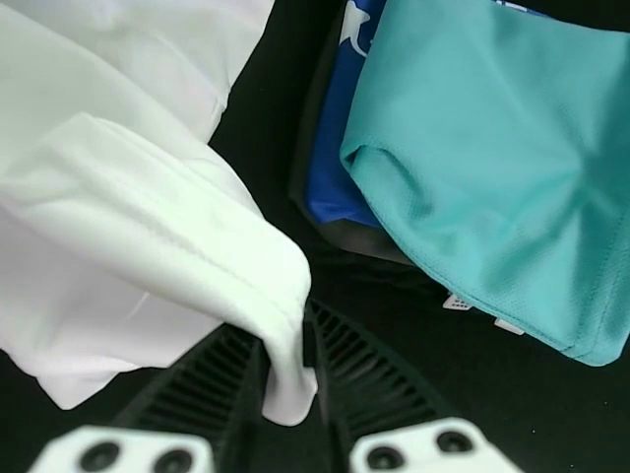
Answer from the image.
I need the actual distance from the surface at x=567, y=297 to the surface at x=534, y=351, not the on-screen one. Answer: I get 7.5 cm.
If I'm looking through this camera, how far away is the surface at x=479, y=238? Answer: 19.5 cm or so.
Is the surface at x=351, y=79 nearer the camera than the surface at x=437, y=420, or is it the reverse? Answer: the surface at x=437, y=420
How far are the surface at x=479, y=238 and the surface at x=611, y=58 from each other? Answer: That's roughly 11.1 cm.
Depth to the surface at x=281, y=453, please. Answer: About 21.7 cm.
